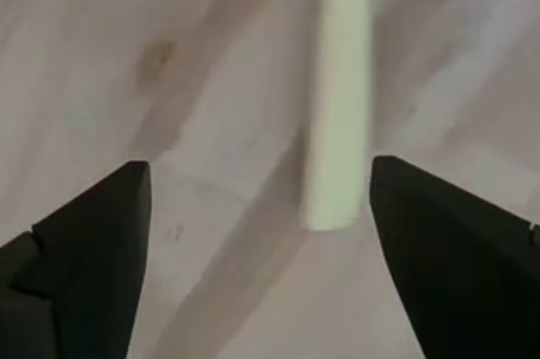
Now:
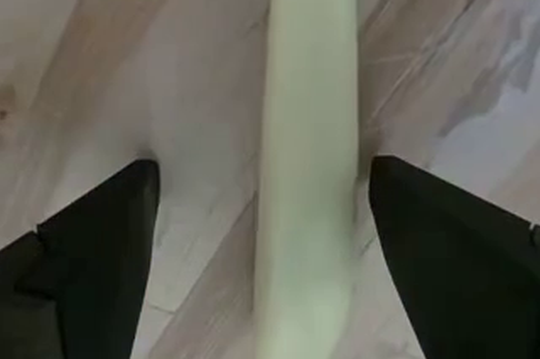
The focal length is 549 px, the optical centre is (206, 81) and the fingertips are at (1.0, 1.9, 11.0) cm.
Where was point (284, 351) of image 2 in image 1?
[321, 218]
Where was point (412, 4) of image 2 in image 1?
out of view
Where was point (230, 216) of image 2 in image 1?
[289, 137]
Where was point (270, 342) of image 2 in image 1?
[312, 215]
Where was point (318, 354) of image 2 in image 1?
[341, 223]
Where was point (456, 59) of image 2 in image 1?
[430, 33]
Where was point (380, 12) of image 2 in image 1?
[386, 3]
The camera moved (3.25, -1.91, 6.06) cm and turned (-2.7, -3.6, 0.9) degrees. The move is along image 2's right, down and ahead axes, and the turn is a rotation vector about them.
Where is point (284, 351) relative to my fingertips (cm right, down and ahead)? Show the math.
In image 1: (321, 218)
Lens distortion: small
Without the rotation = (321, 218) rotated by (2.7, 3.6, -0.9) degrees = (358, 191)
Disparity in y = 191 − 351 = -160 px
Pixels from centre = 191 − 81 = 110 px
Depth = (focal length × move down − pixels from centre × move ahead) / disparity = (549 × (-1.91) − 110 × 6.06) / (-160) = (-1048.59 − 666.6) / (-160) = -1715.19 / (-160) = 10.7 cm
Right of the camera = (x − centre x) × depth / focal length = (284 − 206) × 10.7 / 549 = 1.5 cm
Down from the camera = (y − centre y) × depth / focal length = (351 − 81) × 10.7 / 549 = 5.3 cm
Offset = (right, down, depth) − fingertips = (1.5, 5.3, 10.7) − (1.0, 1.9, 11.0) = (0.5, 3.4, -0.3) cm
Would the fingertips close on that exact spot? no
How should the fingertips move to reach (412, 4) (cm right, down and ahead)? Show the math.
In image 1: out of view, so can't triangulate
Depth by eye ≈ 9.1 cm
Right of the camera = (x − centre x) × depth / focal length = (412 − 206) × 9.1 / 549 = 3.4 cm
Down from the camera = (y − centre y) × depth / focal length = (4 − 81) × 9.1 / 549 = -1.3 cm
Offset = (right, down, depth) − fingertips = (3.4, -1.3, 9.1) − (1.0, 1.9, 11.0) = (2.4, -3.2, -1.9) cm
Would the fingertips close on that exact spot? no
